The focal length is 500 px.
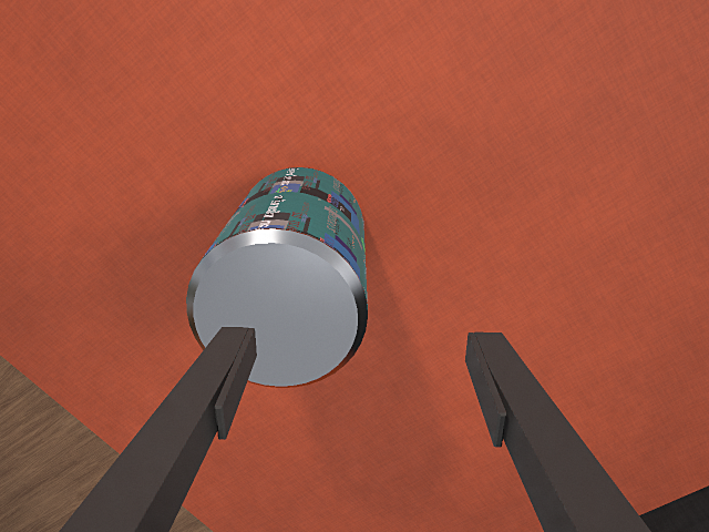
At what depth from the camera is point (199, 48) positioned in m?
0.258

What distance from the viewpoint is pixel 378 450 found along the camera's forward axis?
0.371m

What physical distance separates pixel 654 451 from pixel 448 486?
0.505 ft

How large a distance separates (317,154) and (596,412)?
26.7 cm

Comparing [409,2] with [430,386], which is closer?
[409,2]

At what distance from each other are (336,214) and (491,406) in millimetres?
132

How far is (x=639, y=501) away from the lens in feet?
1.285

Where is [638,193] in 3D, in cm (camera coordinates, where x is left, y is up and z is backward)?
(-16.5, 4.2, -29.0)

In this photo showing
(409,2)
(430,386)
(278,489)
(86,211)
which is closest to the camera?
(409,2)

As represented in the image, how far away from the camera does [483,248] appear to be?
304 millimetres

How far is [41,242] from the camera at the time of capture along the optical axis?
30.3 centimetres

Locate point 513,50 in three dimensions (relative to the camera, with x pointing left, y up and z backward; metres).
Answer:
(-0.083, 0.112, -0.259)

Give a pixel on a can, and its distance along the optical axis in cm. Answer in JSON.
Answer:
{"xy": [287, 278], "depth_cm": 19.1}

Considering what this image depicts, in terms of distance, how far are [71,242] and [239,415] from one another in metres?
0.162

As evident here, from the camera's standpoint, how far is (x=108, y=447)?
1560 millimetres

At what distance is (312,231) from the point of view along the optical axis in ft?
0.636

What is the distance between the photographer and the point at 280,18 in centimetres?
25.2

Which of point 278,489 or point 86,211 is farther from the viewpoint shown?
point 278,489
